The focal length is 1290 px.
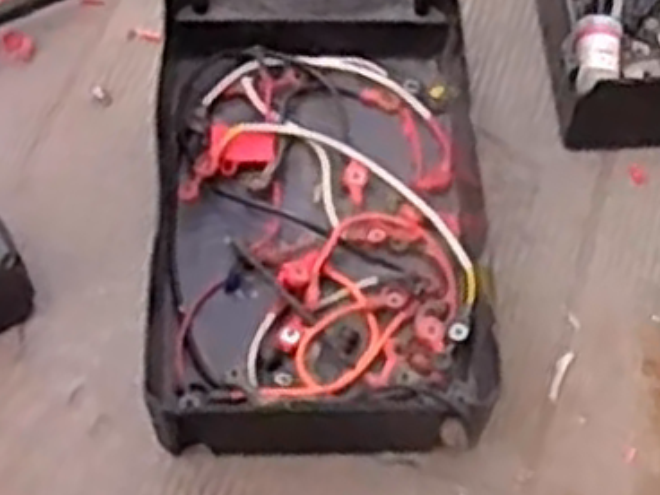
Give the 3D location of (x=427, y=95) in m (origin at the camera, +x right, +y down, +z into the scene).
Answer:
(0.073, -0.113, 0.951)

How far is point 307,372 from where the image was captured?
0.827 m

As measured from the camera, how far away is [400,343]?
839 mm

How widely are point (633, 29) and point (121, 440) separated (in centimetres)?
48.6

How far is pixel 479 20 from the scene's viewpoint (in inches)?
39.17

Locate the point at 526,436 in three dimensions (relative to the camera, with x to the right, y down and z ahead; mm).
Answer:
(126, 121, 822)

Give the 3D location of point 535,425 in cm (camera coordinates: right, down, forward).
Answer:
(13.2, 11.5, 82.5)

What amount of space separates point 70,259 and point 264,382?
0.167 m

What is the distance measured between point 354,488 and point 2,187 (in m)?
0.319

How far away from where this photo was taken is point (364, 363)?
832 millimetres

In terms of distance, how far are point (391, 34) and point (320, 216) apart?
0.527 ft

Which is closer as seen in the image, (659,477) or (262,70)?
(659,477)

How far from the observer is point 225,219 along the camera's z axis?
897 mm

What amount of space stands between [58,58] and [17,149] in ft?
0.286

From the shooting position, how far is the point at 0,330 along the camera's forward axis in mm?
846

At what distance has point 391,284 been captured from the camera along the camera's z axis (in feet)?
2.826

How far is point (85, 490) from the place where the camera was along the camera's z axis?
797mm

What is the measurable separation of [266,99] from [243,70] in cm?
2.7

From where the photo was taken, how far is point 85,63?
0.958 metres

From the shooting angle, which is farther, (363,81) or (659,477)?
(363,81)

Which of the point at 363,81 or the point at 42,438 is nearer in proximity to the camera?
the point at 42,438
